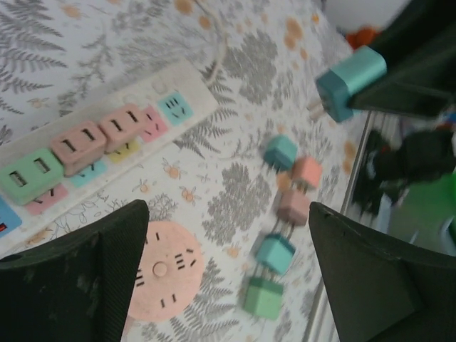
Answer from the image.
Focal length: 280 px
In camera coordinates, the cubes have a depth of 16 inches.
Along the gripper's pointing direction, the power strip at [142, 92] lies ahead of the fingertips by 8 inches.
Lining my fingers up with the power strip takes a sideways move of 4 inches left.
The side-to-side move that centers the gripper on the cubes is 4 inches right.
